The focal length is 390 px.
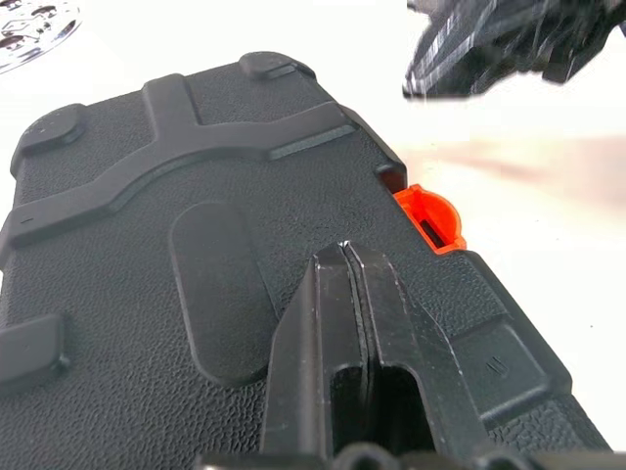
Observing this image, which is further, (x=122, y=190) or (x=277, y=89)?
(x=277, y=89)

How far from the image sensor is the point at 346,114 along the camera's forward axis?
0.145 metres

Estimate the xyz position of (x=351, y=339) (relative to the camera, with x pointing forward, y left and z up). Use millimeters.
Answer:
(60, -6, -16)

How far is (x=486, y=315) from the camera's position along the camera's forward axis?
9.8cm

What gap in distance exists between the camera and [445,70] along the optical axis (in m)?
0.113

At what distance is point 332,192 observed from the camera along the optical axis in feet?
0.398

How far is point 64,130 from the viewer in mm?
155

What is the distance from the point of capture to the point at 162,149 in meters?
0.135

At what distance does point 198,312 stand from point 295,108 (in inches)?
3.45

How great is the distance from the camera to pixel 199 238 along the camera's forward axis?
113 mm

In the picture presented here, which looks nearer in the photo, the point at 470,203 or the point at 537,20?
the point at 537,20

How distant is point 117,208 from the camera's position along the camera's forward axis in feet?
0.404

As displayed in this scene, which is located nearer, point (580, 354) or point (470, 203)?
point (580, 354)

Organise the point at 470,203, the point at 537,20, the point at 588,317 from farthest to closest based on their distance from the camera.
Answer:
1. the point at 470,203
2. the point at 588,317
3. the point at 537,20

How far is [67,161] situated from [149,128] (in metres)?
0.033

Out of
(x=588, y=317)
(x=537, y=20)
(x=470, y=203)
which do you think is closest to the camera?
(x=537, y=20)

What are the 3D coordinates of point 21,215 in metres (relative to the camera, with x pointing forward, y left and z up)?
(0.127, 0.097, 0.007)

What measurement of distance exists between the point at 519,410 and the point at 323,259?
0.057 m

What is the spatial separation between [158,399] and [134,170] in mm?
76

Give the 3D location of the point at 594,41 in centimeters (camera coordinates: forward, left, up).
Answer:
(12.2, -8.9, 6.2)

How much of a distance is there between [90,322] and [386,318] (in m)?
0.081

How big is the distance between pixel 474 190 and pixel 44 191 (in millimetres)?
183

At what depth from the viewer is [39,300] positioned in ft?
0.355
